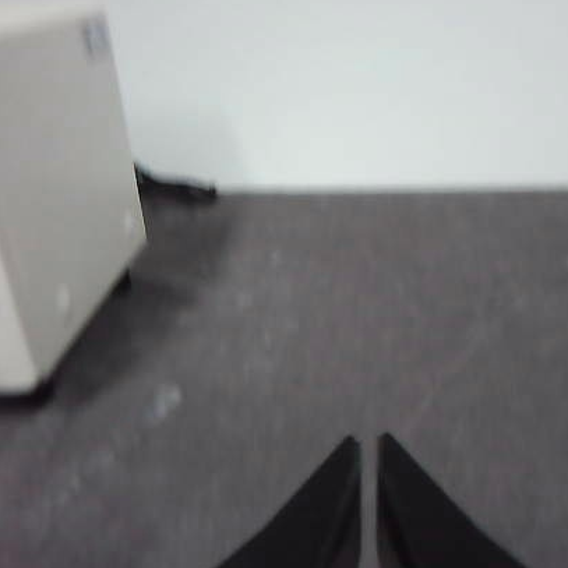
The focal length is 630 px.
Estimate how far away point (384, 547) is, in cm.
10.8
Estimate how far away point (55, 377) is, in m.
0.383
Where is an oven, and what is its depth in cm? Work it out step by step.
Location: (6, 208)
Endpoints: (23, 19), (29, 393)
Size in pixels = sqrt((29 - 23)^2 + (393 - 19)^2) = 374 px
Actual size: about 18.7 cm
Distance = focal length * actual size / size in pixels = 630 * 18.7 / 374 = 31.5 cm
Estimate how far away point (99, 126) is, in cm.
40.4
